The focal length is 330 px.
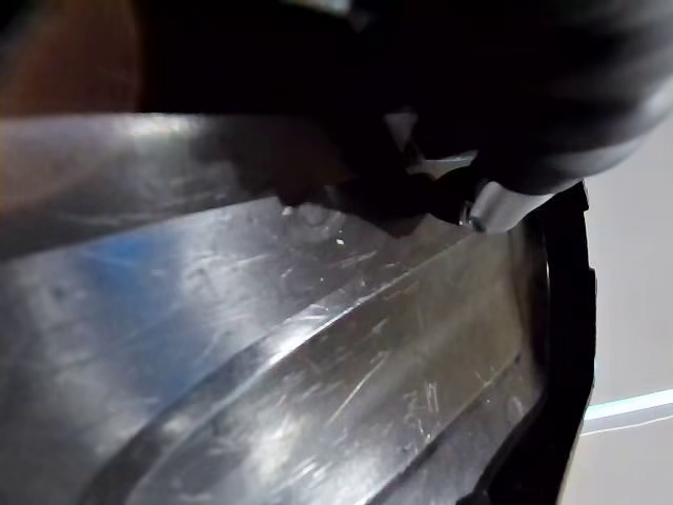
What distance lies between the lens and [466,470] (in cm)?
11.4

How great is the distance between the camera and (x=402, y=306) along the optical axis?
10.3cm

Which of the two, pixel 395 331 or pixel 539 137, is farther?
pixel 395 331

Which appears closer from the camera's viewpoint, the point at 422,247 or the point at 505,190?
the point at 505,190

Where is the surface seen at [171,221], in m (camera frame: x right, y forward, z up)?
(-0.034, 0.065, 0.010)

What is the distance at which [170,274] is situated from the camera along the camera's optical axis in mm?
63

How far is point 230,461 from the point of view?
6.2cm

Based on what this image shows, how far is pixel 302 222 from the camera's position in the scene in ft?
0.265

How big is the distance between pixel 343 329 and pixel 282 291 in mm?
18

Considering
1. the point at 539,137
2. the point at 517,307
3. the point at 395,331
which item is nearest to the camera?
the point at 539,137

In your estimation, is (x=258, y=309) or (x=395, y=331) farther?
(x=395, y=331)

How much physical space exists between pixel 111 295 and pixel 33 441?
0.082 feet

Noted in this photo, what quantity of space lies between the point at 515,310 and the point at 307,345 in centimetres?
11.7

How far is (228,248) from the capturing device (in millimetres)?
69

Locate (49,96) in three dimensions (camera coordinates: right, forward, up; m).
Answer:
(-0.046, 0.051, 0.027)

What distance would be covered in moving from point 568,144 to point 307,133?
2.21 inches

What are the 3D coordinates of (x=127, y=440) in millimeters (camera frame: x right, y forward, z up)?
(-38, 58, -30)

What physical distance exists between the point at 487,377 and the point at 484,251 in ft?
0.171

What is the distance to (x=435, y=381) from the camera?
0.110 metres

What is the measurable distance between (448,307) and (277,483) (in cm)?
7.8

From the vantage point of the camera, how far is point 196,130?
0.218ft

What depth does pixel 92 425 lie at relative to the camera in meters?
0.058

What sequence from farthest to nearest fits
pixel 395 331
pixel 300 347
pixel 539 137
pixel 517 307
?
pixel 517 307, pixel 395 331, pixel 300 347, pixel 539 137
